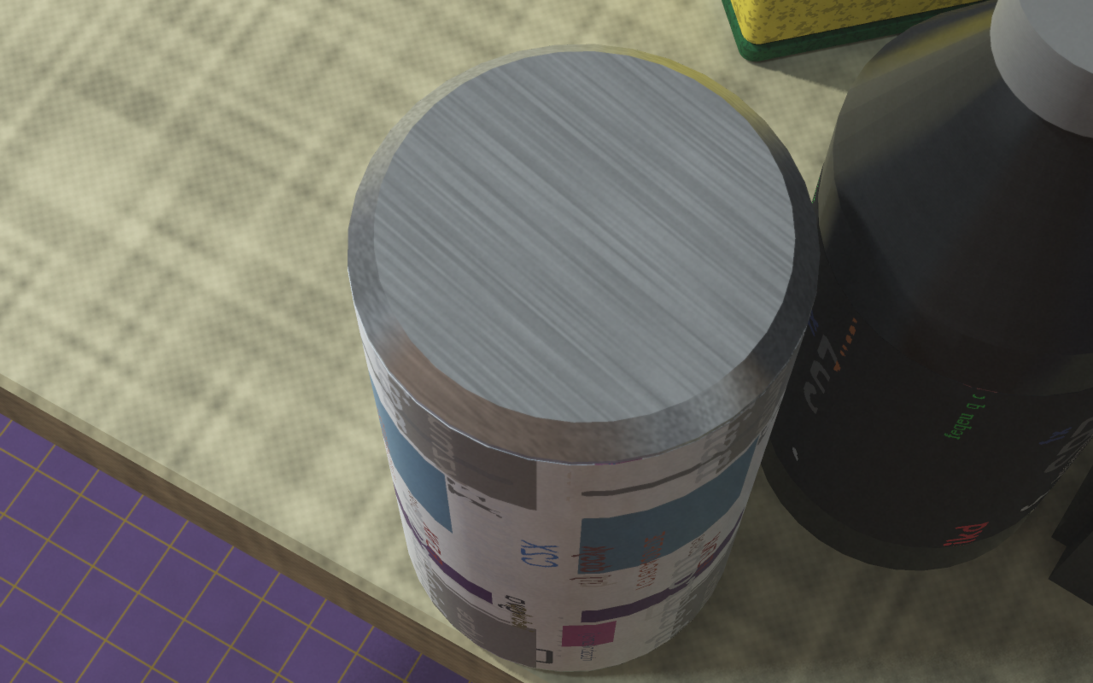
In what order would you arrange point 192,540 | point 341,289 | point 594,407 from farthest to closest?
point 192,540
point 341,289
point 594,407

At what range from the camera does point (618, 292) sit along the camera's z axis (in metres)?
0.230

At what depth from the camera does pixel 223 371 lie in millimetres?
358

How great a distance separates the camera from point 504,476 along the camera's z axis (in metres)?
0.235

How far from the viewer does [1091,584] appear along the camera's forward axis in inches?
13.03

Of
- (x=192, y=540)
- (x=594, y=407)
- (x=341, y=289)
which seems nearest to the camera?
(x=594, y=407)

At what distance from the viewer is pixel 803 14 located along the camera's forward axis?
37.8 cm

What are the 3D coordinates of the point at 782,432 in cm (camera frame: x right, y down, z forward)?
(4.5, 1.7, 32.6)

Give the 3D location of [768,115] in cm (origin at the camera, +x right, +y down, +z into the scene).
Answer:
(5.0, -5.1, 38.6)

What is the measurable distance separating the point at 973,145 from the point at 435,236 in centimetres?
7.5

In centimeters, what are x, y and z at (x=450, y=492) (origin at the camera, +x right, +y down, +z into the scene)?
(-1.4, 2.2, 25.3)

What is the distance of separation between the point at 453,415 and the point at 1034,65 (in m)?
0.088

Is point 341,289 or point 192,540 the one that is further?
point 192,540

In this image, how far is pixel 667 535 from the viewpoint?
26.1 cm

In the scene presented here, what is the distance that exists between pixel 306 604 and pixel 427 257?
2.612 feet

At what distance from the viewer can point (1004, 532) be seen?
332 mm

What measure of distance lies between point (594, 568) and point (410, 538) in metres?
0.054

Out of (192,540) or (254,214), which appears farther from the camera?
(192,540)

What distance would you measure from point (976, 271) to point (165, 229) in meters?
0.195

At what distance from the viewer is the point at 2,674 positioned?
0.983 metres

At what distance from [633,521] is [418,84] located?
168 mm

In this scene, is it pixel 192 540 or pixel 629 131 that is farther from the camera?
pixel 192 540

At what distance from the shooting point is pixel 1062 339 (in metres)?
0.244
